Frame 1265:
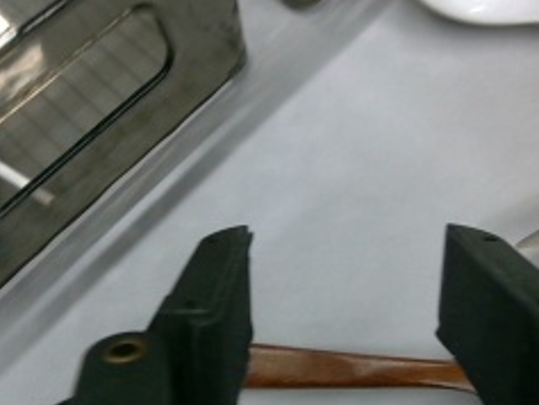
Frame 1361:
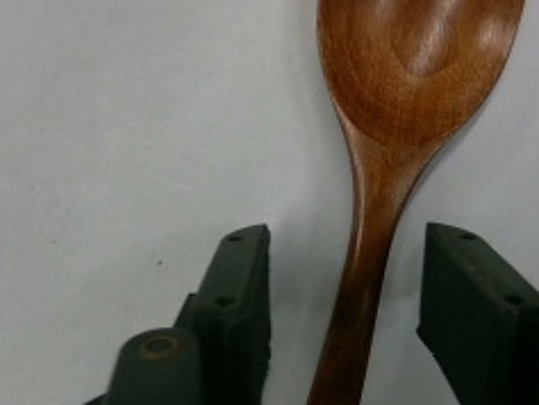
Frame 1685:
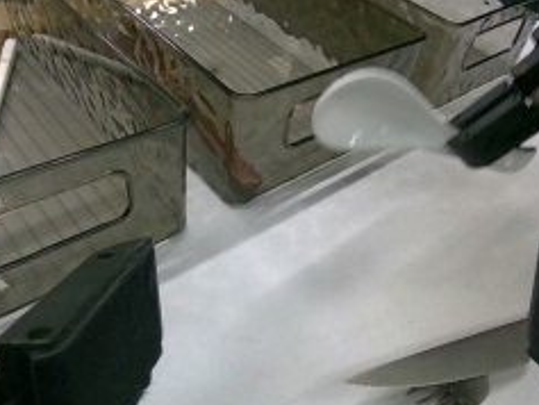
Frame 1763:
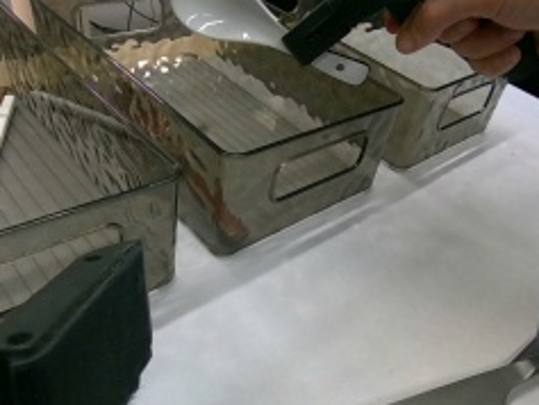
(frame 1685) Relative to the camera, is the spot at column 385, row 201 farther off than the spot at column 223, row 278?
yes
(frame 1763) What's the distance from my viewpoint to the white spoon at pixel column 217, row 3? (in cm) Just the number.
33.0
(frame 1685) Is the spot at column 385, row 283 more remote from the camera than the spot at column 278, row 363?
yes
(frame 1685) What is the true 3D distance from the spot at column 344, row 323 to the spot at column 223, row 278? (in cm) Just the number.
6.7
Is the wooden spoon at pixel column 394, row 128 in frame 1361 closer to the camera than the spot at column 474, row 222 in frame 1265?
yes
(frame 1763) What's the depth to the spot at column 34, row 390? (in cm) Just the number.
6.2
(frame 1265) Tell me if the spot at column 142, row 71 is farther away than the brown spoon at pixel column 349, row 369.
yes
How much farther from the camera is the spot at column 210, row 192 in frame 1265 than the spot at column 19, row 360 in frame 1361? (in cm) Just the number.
6.6
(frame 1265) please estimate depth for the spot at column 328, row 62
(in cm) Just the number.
20.4
